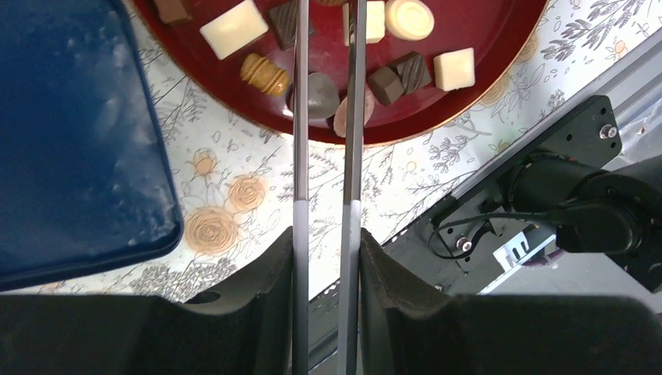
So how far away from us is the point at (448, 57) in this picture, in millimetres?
about 245 mm
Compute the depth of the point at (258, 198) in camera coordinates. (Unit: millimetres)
about 264 mm
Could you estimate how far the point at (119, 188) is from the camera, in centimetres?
about 23.5 cm
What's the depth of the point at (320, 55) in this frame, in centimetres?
about 23.7 cm
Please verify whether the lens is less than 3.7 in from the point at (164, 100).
no
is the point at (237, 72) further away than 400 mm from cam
no
